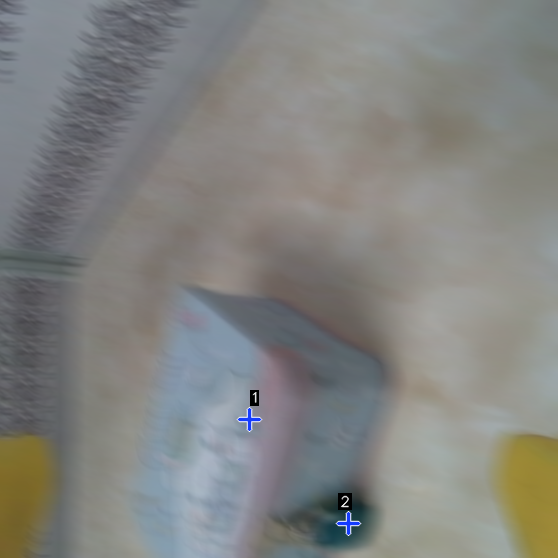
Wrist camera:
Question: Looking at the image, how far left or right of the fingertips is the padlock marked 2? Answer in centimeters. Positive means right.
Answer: +4.0

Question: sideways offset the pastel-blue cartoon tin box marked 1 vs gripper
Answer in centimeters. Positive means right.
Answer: -1.1

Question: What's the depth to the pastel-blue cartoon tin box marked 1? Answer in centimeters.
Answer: 21.8

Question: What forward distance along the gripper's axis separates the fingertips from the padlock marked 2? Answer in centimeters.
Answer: 9.1

